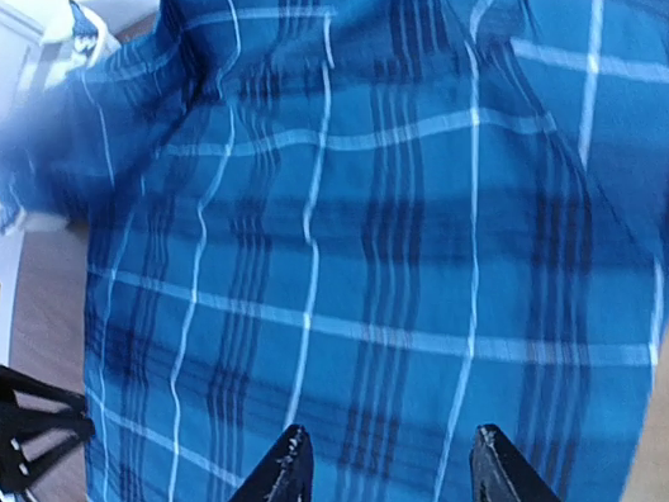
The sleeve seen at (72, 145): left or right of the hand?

left

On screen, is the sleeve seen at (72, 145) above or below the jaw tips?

Above

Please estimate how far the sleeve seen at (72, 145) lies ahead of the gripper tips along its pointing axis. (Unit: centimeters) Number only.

26

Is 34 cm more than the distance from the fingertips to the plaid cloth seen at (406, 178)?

Yes

